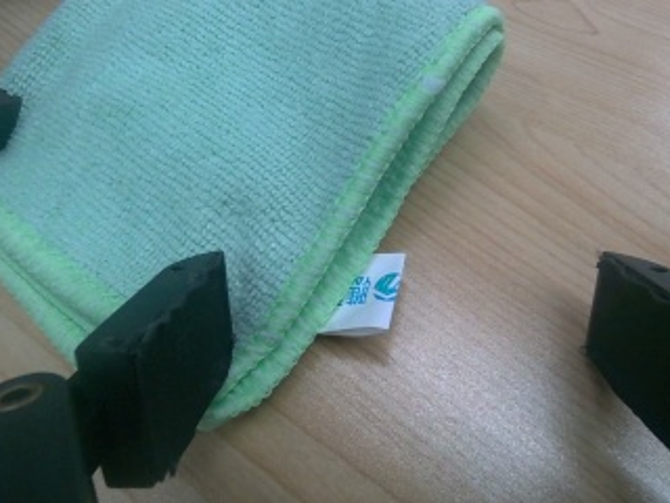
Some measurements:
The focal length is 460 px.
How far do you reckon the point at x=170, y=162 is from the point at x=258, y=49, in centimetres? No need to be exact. 4 centimetres.
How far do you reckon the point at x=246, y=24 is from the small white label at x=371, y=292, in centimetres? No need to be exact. 8 centimetres.
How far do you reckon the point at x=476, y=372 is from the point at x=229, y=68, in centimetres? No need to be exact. 9 centimetres.
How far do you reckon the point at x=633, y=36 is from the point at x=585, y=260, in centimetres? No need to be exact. 9 centimetres.
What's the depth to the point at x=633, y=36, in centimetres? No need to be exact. 14 centimetres.
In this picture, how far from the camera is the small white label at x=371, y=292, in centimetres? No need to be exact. 10 centimetres.
